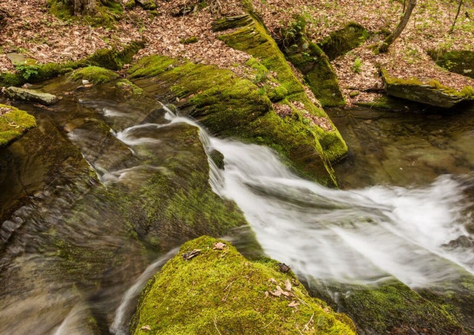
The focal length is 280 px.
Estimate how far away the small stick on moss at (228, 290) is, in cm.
263.1
